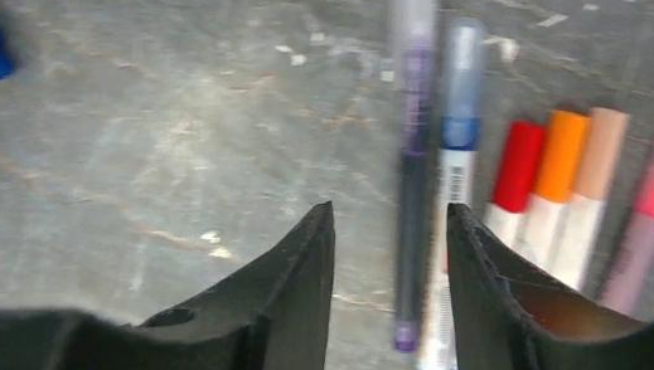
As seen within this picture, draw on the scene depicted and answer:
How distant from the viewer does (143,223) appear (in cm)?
21.5

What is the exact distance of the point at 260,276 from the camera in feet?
0.315

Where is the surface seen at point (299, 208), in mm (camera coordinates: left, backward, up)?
(9, -204, -8)

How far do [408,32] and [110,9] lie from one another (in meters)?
0.104

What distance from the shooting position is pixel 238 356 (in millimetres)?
60

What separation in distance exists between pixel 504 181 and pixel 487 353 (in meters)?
0.110

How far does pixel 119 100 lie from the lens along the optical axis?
0.203 metres

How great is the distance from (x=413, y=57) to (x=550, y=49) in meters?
0.047

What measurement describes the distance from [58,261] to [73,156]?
43mm

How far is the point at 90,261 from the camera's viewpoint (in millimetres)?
223

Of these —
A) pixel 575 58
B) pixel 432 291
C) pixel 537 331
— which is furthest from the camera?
pixel 432 291

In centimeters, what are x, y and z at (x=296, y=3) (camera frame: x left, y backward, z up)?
(1.0, -18.4, 6.2)

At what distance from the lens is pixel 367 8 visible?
0.180 m

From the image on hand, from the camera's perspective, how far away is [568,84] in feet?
0.580

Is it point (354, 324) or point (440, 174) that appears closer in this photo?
point (440, 174)

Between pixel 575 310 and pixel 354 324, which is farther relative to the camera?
pixel 354 324

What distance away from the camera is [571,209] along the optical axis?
0.589ft

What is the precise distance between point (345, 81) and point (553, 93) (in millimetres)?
72

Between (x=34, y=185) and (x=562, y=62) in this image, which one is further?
(x=34, y=185)

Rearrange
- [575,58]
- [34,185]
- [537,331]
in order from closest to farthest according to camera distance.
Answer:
[537,331]
[575,58]
[34,185]

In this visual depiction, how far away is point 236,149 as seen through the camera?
20.1 cm

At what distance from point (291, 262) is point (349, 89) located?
0.100 metres

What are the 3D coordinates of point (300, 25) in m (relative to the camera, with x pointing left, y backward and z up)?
(0.009, -0.186, 0.055)
